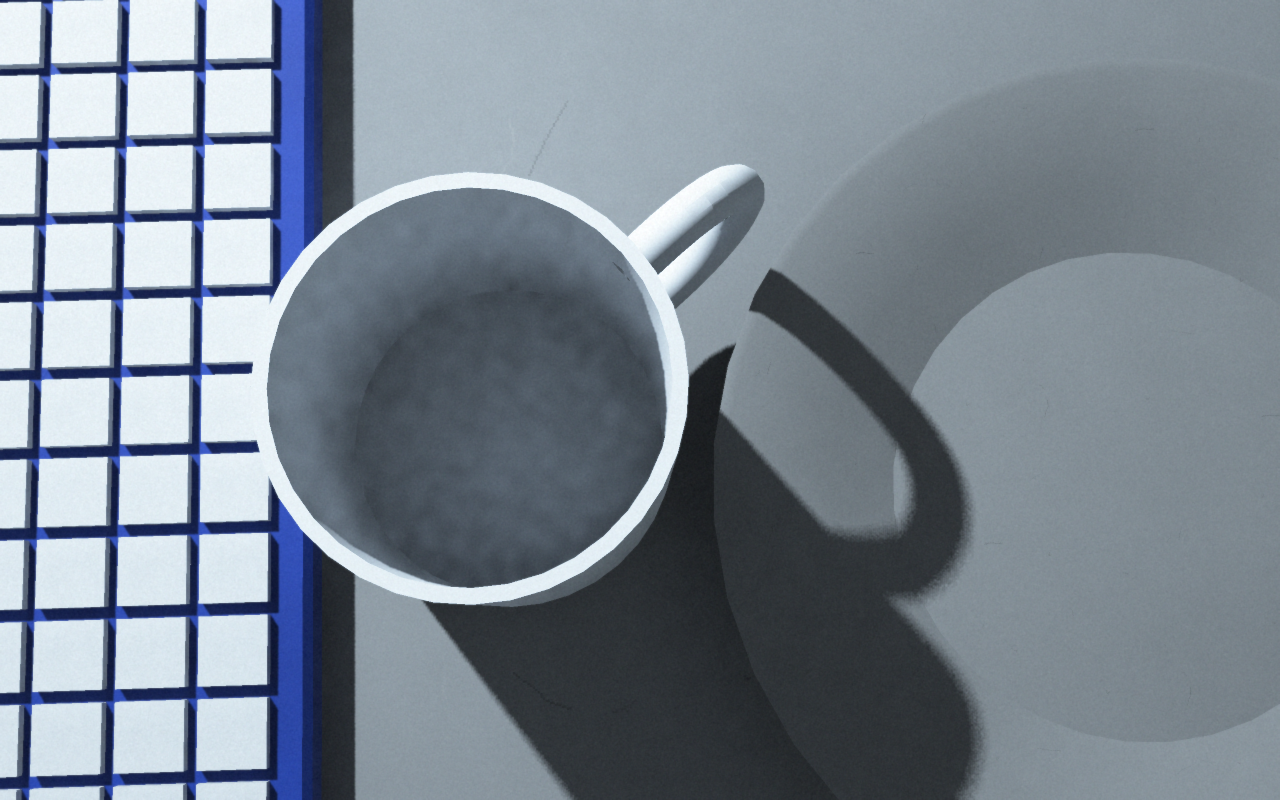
What distance is the mug at 486,380 from the camera at?
[A] 178.8 cm [B] 104.5 cm [C] 61.1 cm [D] 35.7 cm

D

Which is farther out, point 545,227 or point 283,261?
[A] point 545,227 [B] point 283,261

B

Give the depth of point 598,481 relative to the camera.
[A] 18.0 cm [B] 49.6 cm [C] 25.2 cm [D] 35.4 cm

D

I want to know how far point 904,251 is from the camera.
[A] 114.8 cm [B] 77.6 cm [C] 52.4 cm [D] 35.4 cm

D

please estimate depth for point 222,117
[A] 129.9 cm [B] 67.7 cm [C] 35.3 cm

C

